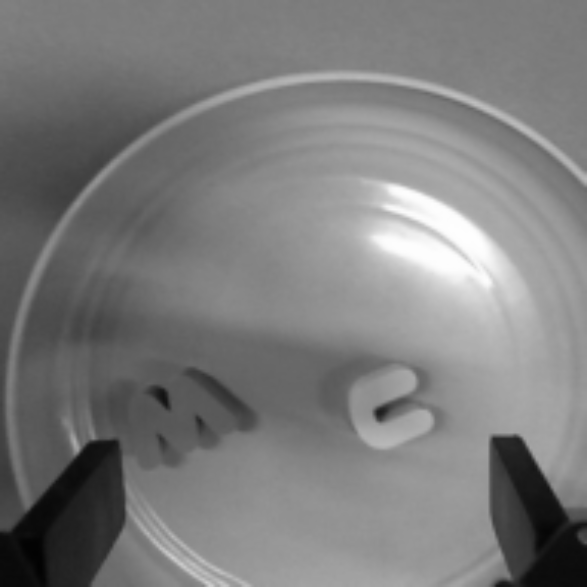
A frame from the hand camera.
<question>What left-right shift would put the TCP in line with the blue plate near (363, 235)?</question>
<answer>right by 0.016 m</answer>
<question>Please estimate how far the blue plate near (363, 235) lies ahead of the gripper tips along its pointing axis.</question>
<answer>around 0.043 m</answer>
